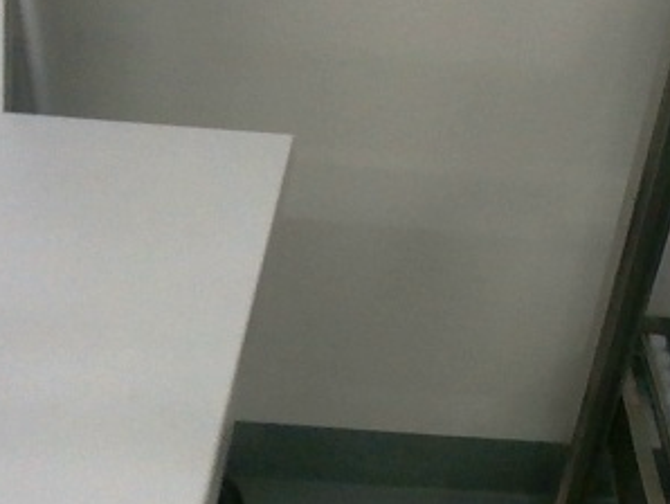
Depth reading at the spot at column 592, row 424? Reply in plain English.
It's 116.7 centimetres away.
What is the direct line distance between the spot at column 210, row 284 and the spot at column 50, row 104? Reply in plain English.
Somewhere around 39.1 centimetres.
The spot at column 120, row 496 and the spot at column 210, row 284: which is further from the camera? Reply in plain English.
The farther one is the spot at column 210, row 284.
What's the distance to the spot at column 32, row 460 from the camera position? Reply in plain English.
About 45.0 centimetres from the camera.
how far away is the spot at column 50, row 104 from the camera in this shot
Reply in plain English.
Around 90.8 centimetres.
What is the depth value of the spot at column 648, row 430? Reply in plain English.
118.7 centimetres.
For this image, determine the depth of the spot at column 167, row 277. Reply in plain English.
Looks like 60.6 centimetres.
how far is the spot at column 592, row 424 from the spot at column 167, row 277 in real life
Reply in plain English.
approx 75.1 centimetres
